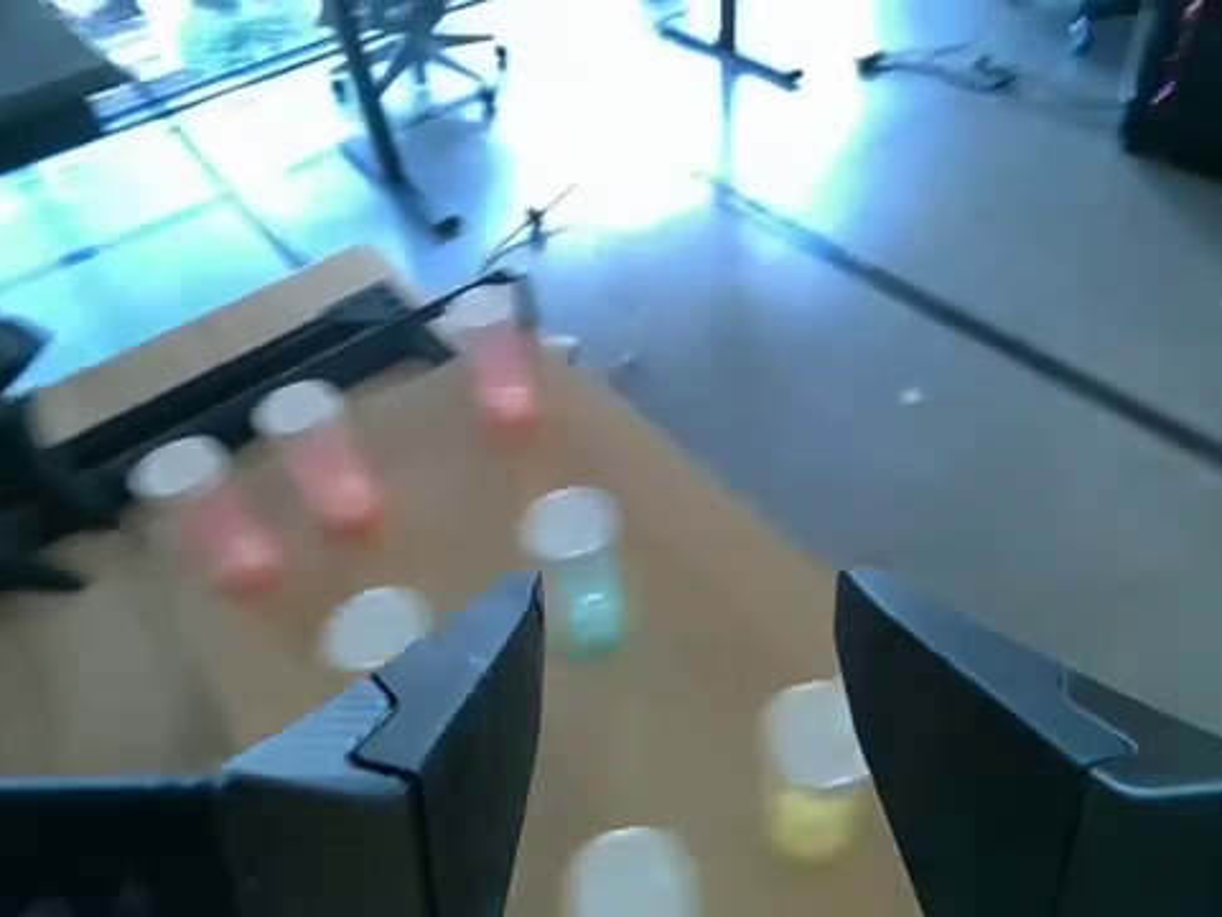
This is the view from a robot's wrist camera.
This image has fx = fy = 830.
Q: From the camera's viewpoint, should the white cap at pixel x=571, y=520 be moved right or left to close the sideways gap to the pink bottle at pixel x=299, y=419?
A: left
Q: Would a person facing the camera see the white cap at pixel x=571, y=520 to the left of the pink bottle at pixel x=299, y=419?
A: yes
